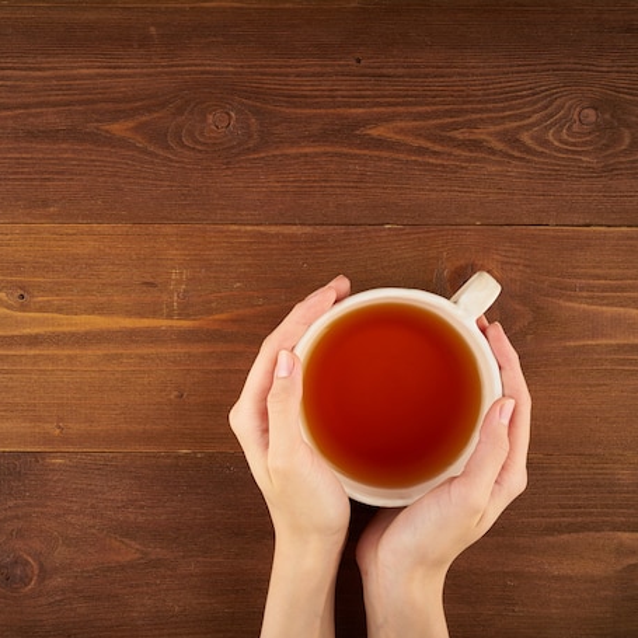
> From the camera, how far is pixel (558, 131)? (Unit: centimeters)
It's 57.8 centimeters away.
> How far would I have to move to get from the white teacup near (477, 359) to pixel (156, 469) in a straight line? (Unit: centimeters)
About 18.8 centimeters, straight-line.
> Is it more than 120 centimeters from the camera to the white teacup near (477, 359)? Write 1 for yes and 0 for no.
0
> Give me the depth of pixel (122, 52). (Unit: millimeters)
It's about 580 millimeters away.
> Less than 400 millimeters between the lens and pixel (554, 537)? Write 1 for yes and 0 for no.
0
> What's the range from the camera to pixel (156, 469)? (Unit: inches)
That's 23.1 inches.
